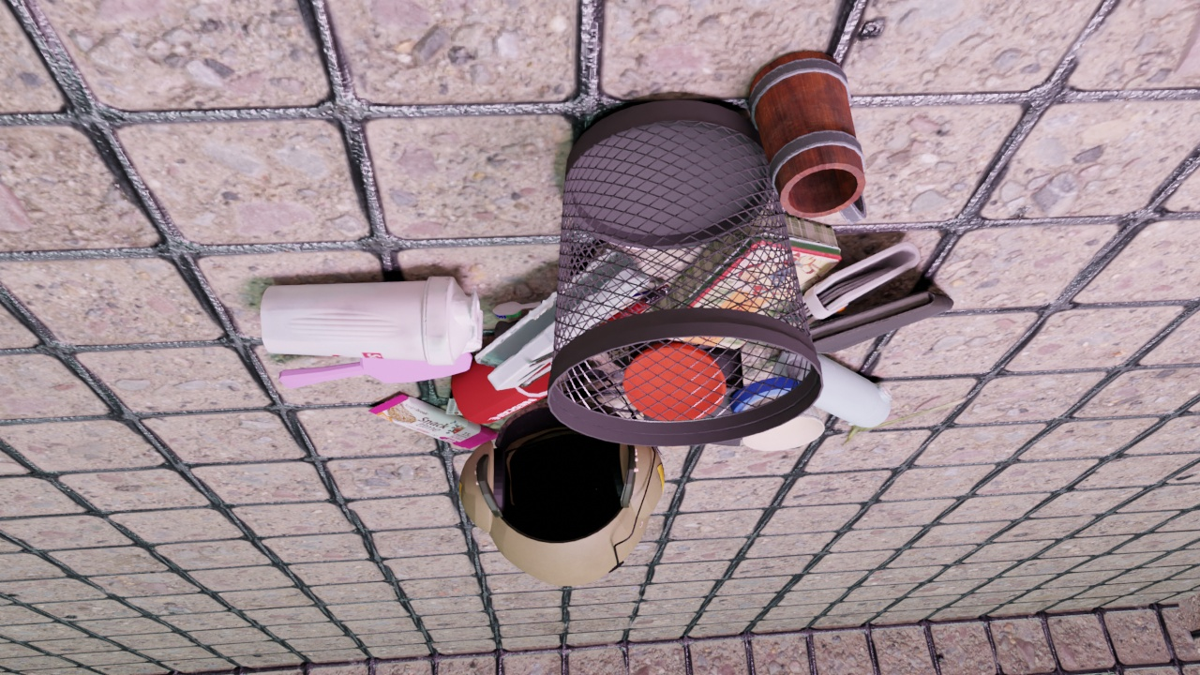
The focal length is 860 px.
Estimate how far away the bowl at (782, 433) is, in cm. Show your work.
Edge pixels: (751, 449), (822, 421)
Real size across the view ≈ 10.9 cm
Size in pixels = √((822 − 751)² + (449 − 421)²) = 76 px
Distance = focal length × real size ÷ size in pixels = 860 × 10.9 ÷ 76 = 123.3 cm
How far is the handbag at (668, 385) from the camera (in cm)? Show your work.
Edge pixels: (621, 384), (727, 384)
Real size across the view ≈ 14.2 cm
Size in pixels = 727 − 621 = 106 px
Distance = focal length × real size ÷ size in pixels = 860 × 14.2 ÷ 106 = 115.2 cm
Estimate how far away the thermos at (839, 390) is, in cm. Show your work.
Edge pixels: (779, 358), (887, 417)
Real size across the view ≈ 16.7 cm
Size in pixels = √((887 − 779)² + (417 − 358)²) = 123 px
Distance = focal length × real size ÷ size in pixels = 860 × 16.7 ÷ 123 = 116.8 cm
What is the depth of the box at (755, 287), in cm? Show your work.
Edge pixels: (693, 343), (830, 226)
Real size across the view ≈ 19.6 cm
Size in pixels = √((830 − 693)² + (343 − 226)²) = 180 px
Distance = focal length × real size ÷ size in pixels = 860 × 19.6 ÷ 180 = 93.6 cm
